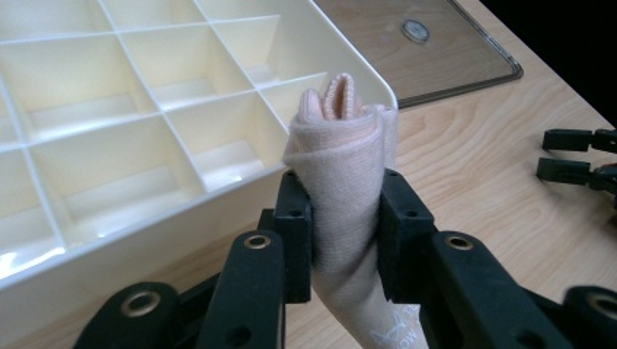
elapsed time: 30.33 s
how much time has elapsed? 30.33 s have elapsed.
Can you tell me whether point [594, 197] or the cream plastic divided tray at [144, 131] is closer to the camera? cream plastic divided tray at [144, 131]
The cream plastic divided tray at [144, 131] and point [510, 32]: distance? (in meters) 0.569
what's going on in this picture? a black gripper is holding a rolled-up piece of pale pink fabric over a light wood surface, next to a cream organizer with empty square compartments.
please estimate depth for point [64, 42]
(in meters) 0.166
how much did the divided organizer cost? can't tell from the photo
